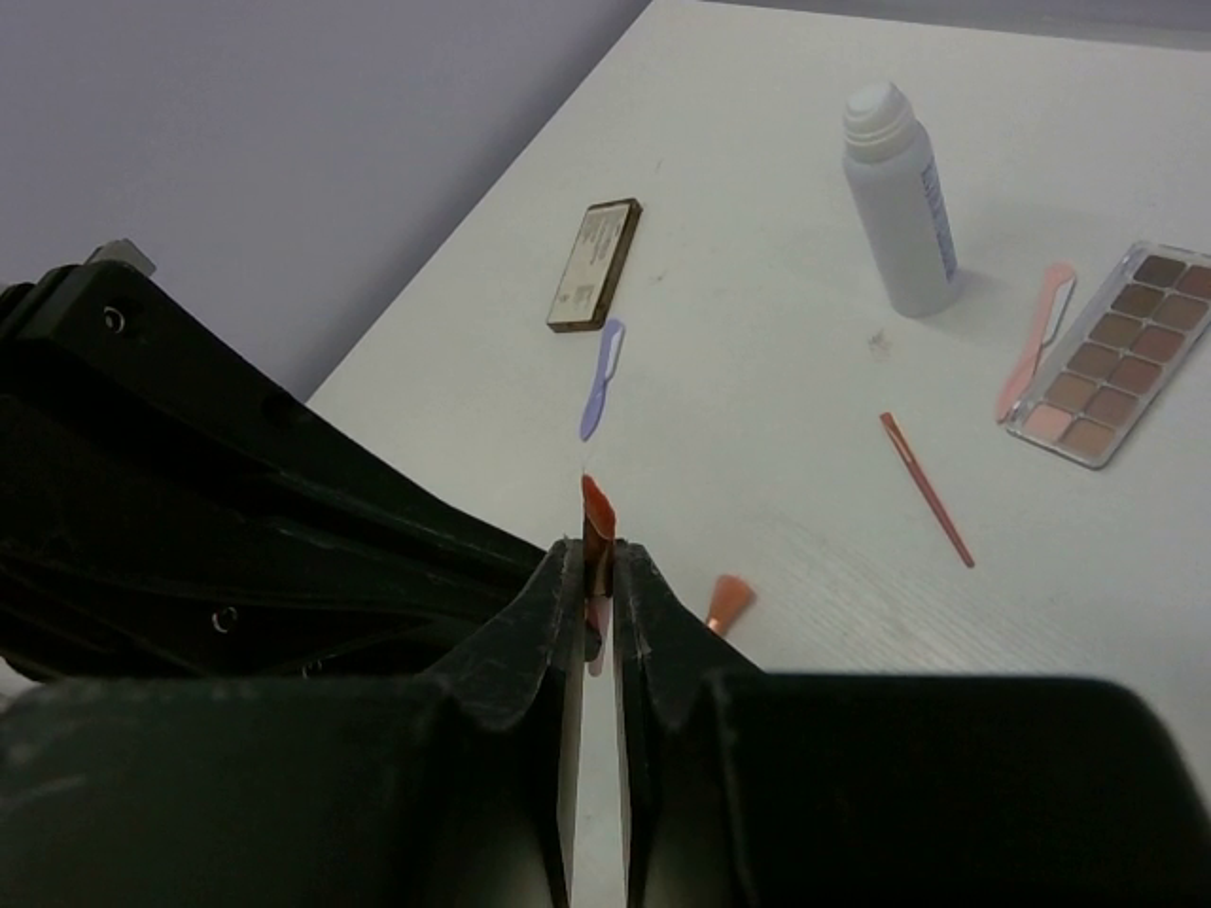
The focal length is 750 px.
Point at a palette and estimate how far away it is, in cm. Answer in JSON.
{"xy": [1141, 322], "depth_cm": 38.9}
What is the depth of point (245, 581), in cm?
13.7
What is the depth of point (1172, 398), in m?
0.370
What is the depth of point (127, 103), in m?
0.594
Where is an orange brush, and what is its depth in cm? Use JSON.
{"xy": [733, 594], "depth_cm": 43.4}
